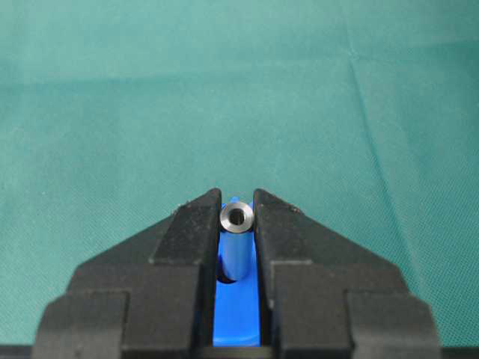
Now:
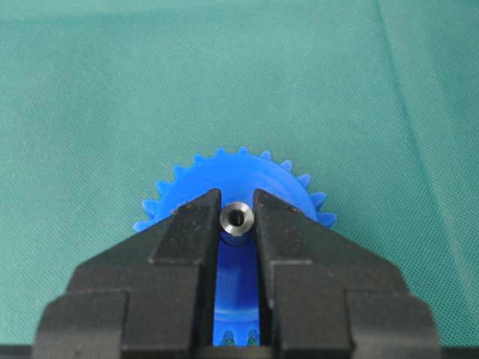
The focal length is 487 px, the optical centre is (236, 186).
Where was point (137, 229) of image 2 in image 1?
hidden
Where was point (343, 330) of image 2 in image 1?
on the gripper
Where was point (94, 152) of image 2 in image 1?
[105, 201]
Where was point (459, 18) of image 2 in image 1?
[423, 80]
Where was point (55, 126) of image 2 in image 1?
[71, 178]
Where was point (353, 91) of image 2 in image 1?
[331, 146]
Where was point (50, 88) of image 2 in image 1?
[66, 145]
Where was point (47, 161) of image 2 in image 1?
[64, 209]
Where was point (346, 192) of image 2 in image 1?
hidden
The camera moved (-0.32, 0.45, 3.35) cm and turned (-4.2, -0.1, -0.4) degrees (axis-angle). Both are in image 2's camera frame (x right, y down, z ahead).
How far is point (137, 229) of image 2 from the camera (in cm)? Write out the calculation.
In image 1: hidden, so can't triangulate
Depth: about 18.8 cm
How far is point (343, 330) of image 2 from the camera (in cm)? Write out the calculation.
In image 1: it moves with the camera, so can't triangulate
Depth: about 7.8 cm
